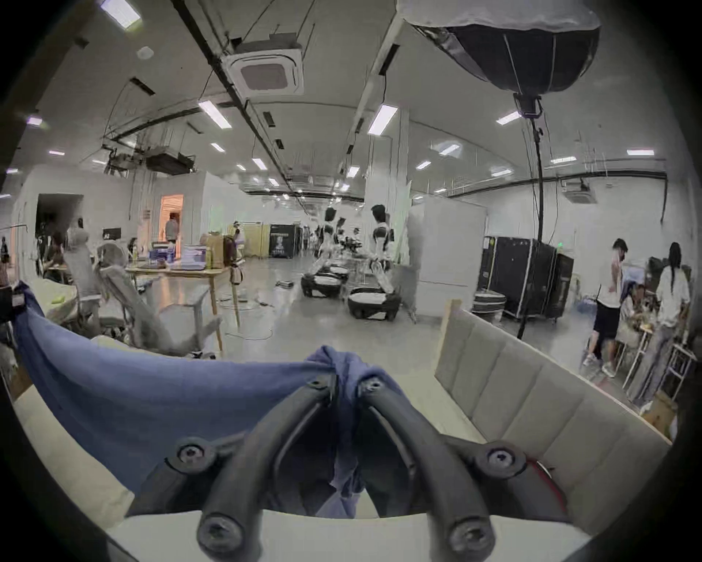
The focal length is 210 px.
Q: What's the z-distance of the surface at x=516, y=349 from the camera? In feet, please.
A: 1.5
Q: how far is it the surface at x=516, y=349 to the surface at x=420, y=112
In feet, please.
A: 20.4
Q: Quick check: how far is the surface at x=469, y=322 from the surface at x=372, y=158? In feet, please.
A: 18.3
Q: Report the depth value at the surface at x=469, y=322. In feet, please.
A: 2.2
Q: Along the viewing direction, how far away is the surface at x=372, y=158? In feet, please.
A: 16.5
